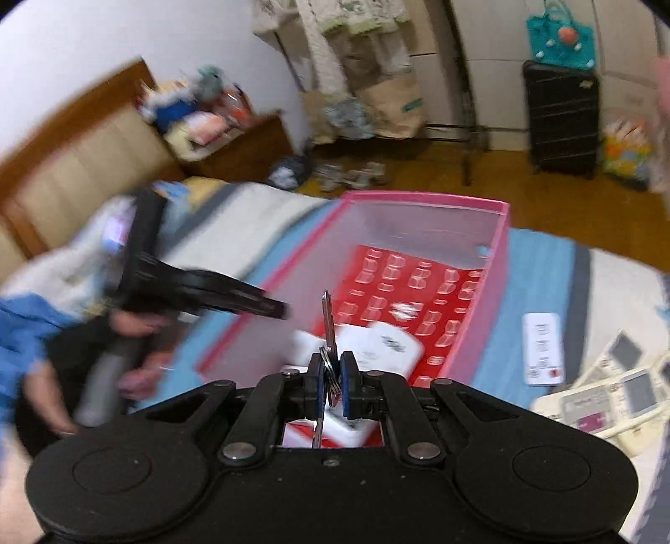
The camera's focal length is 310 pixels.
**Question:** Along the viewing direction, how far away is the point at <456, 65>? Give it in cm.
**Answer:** approx. 123.7 centimeters

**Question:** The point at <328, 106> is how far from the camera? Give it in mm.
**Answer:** approx. 1427 millimeters

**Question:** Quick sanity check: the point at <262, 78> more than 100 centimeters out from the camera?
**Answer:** yep

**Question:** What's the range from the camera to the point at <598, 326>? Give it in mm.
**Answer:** approx. 246 millimeters

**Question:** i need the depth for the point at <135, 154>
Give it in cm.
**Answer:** approx. 96.5 centimeters

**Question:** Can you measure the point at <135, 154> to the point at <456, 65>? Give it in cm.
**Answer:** approx. 158.9 centimeters

